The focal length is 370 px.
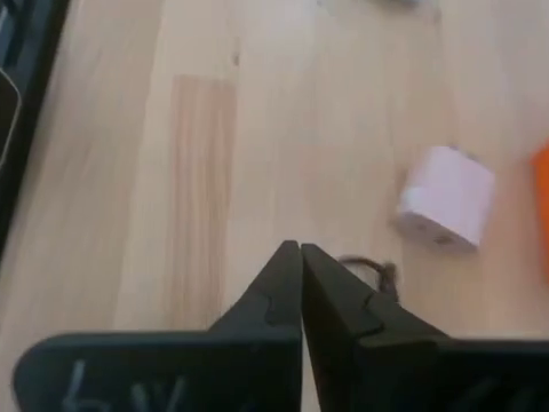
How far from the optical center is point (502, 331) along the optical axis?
0.200 m

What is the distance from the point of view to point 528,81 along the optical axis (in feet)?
0.880

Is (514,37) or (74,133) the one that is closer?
(74,133)

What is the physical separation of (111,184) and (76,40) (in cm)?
8.6

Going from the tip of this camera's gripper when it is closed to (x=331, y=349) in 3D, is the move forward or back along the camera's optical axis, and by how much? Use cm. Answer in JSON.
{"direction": "back", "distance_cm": 3.9}

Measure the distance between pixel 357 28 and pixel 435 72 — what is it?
0.060m

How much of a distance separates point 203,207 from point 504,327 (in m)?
0.172

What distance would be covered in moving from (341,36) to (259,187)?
122mm

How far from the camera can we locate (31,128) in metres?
0.172

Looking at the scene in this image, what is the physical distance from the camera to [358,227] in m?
0.198

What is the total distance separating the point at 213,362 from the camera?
0.035m

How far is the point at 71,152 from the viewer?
175mm

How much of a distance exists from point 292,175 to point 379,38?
0.399 ft

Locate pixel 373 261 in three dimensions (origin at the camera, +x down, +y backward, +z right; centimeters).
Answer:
(2.9, -19.4, 5.1)

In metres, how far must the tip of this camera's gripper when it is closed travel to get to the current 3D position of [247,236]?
0.076

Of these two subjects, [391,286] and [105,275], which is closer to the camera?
[105,275]

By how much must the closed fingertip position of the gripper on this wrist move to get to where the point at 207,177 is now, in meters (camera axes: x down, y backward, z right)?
(-0.032, -0.077, -0.041)

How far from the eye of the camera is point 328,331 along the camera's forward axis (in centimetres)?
7.2

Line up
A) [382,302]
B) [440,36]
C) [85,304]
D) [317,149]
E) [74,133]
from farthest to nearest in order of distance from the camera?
[440,36], [317,149], [74,133], [85,304], [382,302]

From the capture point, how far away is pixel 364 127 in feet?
0.722

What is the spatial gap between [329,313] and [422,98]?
0.680 ft

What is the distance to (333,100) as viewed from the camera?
221mm

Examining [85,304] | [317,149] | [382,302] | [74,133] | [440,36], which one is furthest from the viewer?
[440,36]

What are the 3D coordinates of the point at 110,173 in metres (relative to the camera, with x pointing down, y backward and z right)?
(-0.016, -0.176, -0.079)

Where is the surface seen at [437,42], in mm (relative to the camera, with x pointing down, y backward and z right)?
(-113, -259, 113)

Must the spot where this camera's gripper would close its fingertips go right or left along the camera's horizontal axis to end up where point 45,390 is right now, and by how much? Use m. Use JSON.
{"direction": "left", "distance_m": 0.030}

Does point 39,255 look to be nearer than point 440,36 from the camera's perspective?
Yes
